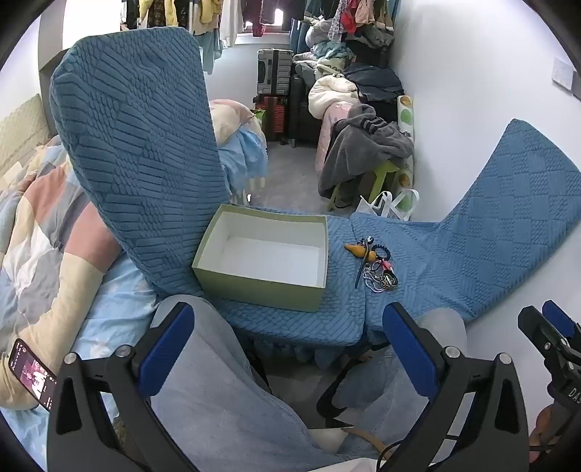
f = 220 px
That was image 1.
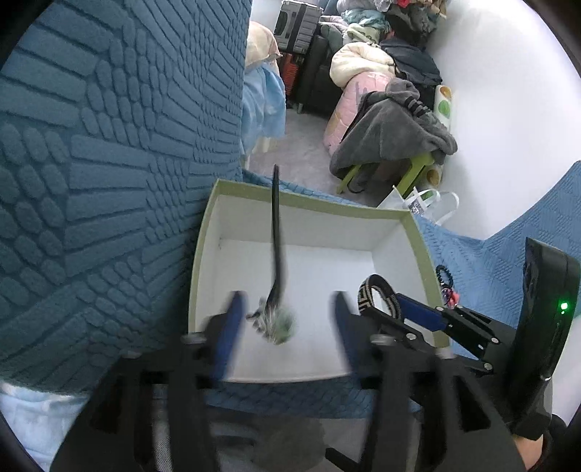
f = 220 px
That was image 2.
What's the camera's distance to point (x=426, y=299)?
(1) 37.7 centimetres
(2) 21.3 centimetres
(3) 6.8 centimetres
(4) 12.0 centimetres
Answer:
2
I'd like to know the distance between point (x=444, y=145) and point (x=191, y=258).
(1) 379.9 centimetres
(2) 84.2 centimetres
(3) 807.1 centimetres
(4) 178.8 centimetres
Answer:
2
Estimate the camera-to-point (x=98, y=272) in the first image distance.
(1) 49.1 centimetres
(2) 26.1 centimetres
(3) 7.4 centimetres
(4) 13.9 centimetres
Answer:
2
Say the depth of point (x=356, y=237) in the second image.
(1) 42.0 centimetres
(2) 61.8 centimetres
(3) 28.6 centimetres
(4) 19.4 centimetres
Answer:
3
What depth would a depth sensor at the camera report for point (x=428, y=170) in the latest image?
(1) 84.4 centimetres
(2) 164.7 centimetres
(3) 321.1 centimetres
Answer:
1
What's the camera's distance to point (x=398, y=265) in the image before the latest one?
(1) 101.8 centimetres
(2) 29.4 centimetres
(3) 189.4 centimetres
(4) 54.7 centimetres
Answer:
4
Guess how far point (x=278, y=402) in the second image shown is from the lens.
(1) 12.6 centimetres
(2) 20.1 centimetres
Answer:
2
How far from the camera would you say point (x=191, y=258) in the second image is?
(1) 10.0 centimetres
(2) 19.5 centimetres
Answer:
2
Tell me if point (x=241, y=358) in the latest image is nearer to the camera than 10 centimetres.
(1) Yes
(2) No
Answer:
2
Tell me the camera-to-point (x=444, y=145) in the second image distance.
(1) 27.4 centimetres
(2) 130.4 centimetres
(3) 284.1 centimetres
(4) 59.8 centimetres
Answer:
4
